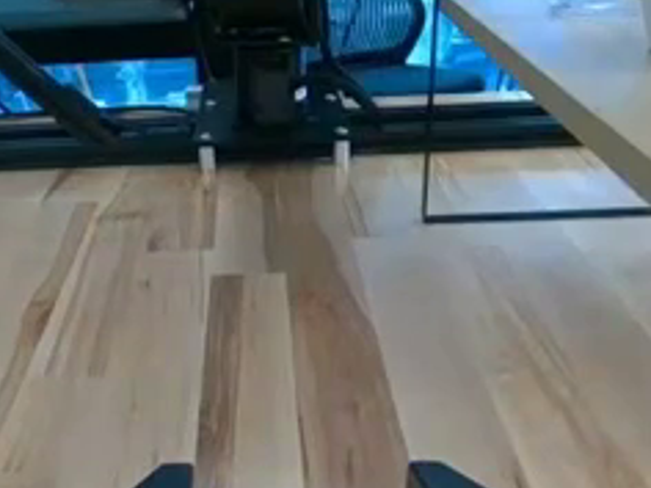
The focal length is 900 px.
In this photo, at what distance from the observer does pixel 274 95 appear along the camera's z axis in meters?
0.722

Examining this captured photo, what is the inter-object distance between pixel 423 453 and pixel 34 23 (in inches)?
33.75

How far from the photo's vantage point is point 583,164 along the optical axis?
0.716 m

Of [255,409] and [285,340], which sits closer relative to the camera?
[255,409]

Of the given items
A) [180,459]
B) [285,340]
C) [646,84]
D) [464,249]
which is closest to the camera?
[646,84]

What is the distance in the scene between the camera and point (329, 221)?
61.3 cm

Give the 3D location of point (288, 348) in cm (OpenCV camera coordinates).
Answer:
(-1.9, 5.3, 45.0)

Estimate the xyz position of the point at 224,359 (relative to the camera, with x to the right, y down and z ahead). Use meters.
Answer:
(-0.050, 0.058, 0.438)

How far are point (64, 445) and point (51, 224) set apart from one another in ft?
0.900

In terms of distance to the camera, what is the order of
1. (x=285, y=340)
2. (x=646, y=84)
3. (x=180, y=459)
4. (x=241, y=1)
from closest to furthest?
(x=646, y=84) → (x=180, y=459) → (x=285, y=340) → (x=241, y=1)

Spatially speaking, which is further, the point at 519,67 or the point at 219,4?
the point at 219,4

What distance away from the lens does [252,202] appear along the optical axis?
648mm

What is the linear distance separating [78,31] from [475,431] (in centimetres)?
83.1

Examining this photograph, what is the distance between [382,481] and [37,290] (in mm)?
260

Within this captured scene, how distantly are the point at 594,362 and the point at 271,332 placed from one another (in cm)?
15.8

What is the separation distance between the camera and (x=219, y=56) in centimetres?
73.9

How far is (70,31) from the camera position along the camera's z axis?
105.7cm

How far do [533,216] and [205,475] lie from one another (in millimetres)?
338

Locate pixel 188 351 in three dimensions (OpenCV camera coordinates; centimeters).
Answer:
(-7.0, 5.5, 44.7)

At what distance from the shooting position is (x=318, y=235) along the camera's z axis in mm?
587

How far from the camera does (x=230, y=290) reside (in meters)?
0.512

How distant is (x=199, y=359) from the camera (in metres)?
0.438

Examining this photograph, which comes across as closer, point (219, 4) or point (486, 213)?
point (486, 213)
